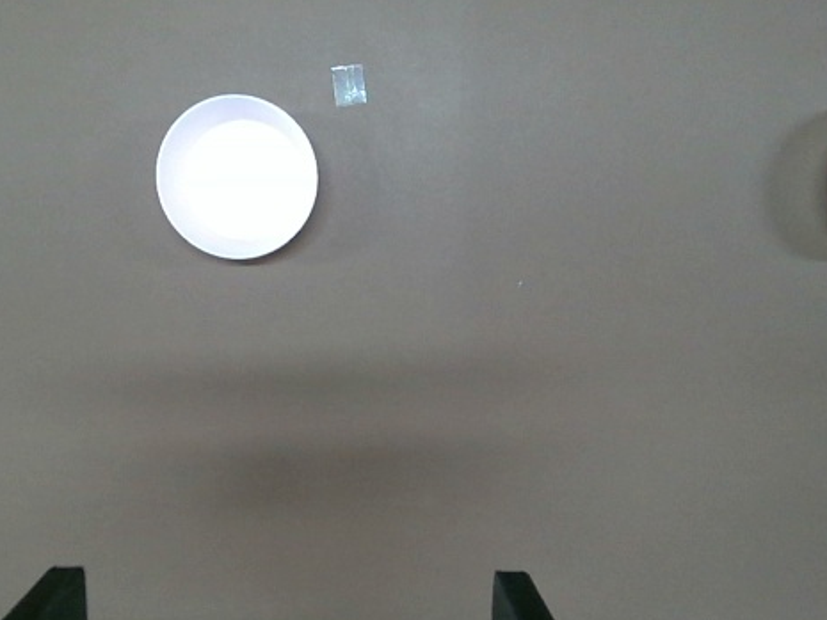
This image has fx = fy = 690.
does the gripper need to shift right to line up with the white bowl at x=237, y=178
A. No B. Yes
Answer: A
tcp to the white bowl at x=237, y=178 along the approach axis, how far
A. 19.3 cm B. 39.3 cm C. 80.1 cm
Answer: B
